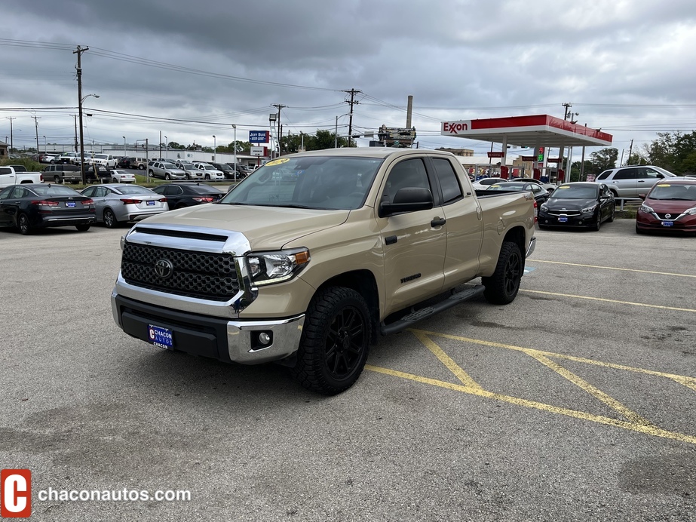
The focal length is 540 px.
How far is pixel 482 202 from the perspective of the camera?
6.59 metres

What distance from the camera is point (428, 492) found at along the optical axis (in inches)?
120

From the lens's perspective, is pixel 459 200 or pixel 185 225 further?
pixel 459 200

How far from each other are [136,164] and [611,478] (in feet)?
260

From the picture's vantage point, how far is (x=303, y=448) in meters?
3.53

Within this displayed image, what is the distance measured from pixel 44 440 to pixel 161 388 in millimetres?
992

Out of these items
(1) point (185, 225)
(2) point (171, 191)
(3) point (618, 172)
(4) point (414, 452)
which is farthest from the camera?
(3) point (618, 172)

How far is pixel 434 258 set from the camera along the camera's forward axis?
537cm

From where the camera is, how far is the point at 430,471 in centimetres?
327

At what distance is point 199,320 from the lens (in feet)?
12.6

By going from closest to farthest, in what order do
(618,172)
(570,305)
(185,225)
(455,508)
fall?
(455,508) → (185,225) → (570,305) → (618,172)

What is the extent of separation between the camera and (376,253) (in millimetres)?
4542

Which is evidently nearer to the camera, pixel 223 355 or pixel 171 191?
pixel 223 355

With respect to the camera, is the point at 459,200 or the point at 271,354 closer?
the point at 271,354

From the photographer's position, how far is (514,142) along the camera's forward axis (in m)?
46.0

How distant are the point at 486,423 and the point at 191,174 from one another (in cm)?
6110

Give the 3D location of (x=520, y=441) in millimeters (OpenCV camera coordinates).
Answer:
(1152, 1205, 3628)

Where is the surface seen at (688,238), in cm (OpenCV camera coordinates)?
(970, -63, 1547)

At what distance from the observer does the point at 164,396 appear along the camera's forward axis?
14.1 ft

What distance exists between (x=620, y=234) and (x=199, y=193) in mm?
14276

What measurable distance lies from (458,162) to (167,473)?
448cm

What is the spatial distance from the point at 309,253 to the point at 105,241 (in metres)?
12.0

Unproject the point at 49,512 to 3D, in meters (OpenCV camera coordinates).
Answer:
(-1.57, 1.32, 2.87)
